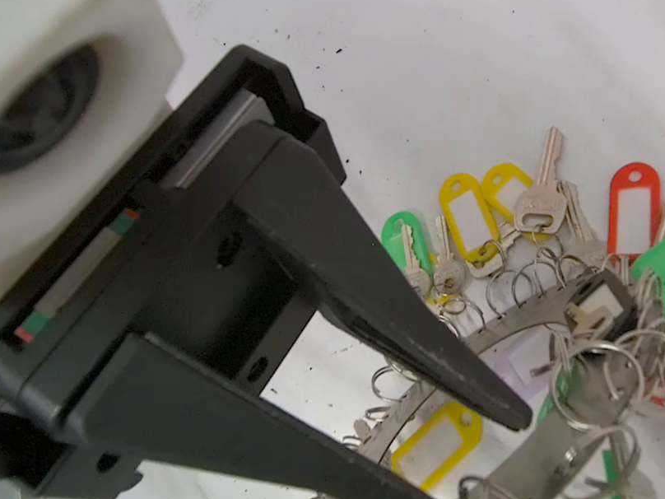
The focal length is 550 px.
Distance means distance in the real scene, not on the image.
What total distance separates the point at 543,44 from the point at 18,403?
0.846 ft

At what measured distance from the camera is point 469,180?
0.273m

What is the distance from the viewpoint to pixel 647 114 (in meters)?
0.229

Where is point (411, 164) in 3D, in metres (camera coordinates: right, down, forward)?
(0.045, -0.043, 0.297)

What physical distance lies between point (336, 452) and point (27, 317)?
0.065m

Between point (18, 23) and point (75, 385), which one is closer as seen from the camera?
point (18, 23)

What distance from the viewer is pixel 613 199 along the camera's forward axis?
226 millimetres

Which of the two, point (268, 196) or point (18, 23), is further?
point (268, 196)

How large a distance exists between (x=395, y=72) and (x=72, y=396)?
253 mm

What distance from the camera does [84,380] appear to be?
0.117m

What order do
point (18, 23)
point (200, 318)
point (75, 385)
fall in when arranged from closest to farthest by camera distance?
point (18, 23)
point (75, 385)
point (200, 318)

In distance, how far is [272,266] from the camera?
15.5 cm

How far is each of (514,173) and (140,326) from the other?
0.630ft

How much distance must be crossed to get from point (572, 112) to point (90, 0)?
0.231 metres

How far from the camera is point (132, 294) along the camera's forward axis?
0.401 ft

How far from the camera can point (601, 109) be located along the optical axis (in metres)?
0.242

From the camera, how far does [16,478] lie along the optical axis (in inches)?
5.35

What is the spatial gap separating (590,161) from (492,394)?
16.2 centimetres

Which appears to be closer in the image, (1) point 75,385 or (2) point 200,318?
(1) point 75,385

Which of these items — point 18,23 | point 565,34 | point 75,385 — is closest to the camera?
point 18,23

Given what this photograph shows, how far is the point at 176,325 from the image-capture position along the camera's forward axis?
13.3cm

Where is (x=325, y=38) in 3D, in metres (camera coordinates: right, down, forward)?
(0.000, -0.126, 0.363)

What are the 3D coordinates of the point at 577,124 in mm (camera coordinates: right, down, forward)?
(119, -57, 248)
